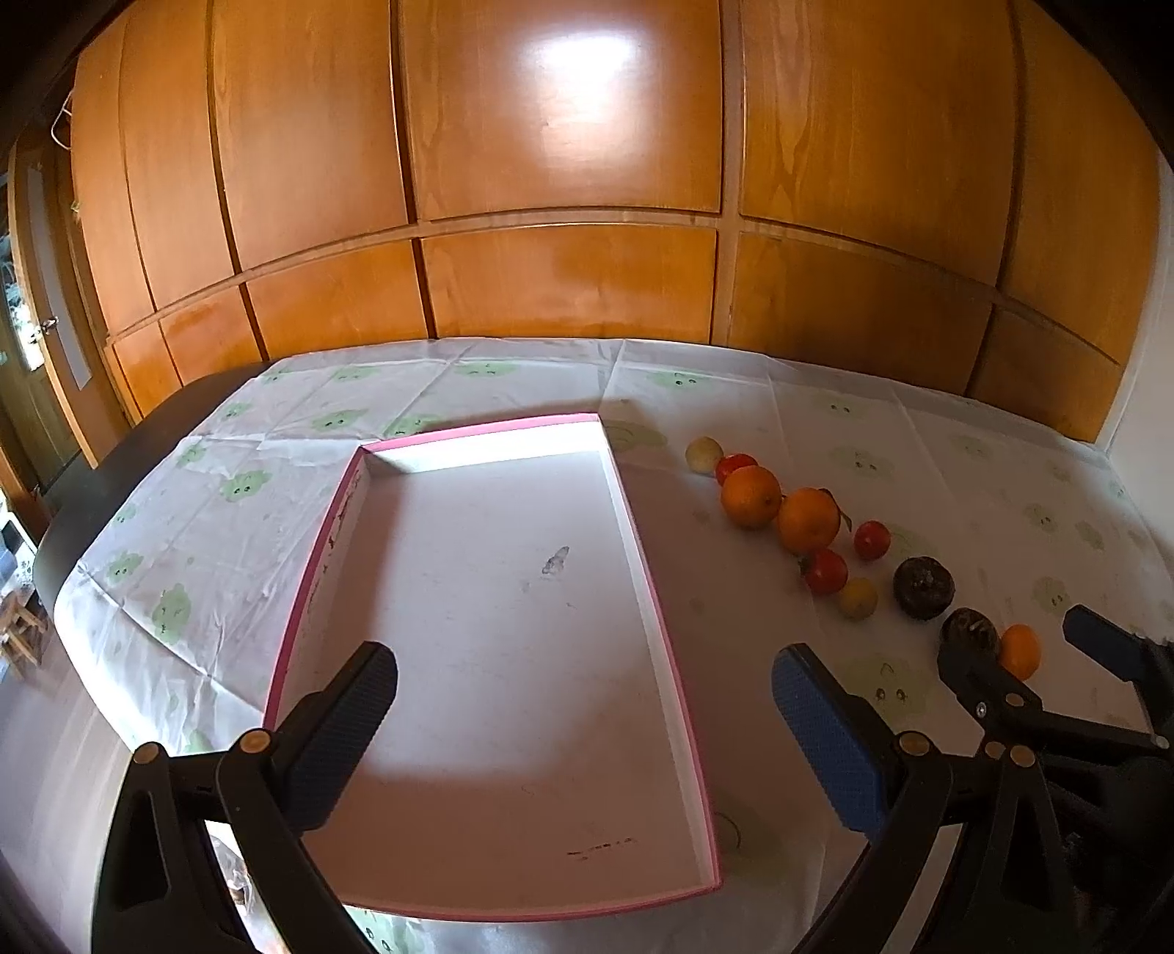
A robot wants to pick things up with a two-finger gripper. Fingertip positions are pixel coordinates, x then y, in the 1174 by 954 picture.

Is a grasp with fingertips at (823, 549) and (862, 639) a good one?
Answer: No

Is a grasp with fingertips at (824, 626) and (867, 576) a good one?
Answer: Yes

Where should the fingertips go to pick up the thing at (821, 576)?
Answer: [[813, 622], [850, 561]]

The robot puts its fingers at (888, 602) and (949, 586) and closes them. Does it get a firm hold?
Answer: Yes

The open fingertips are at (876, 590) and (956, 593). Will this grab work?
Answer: Yes

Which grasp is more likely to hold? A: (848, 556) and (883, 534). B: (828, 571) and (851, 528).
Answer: A

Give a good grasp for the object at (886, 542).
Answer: [[841, 544], [896, 551]]

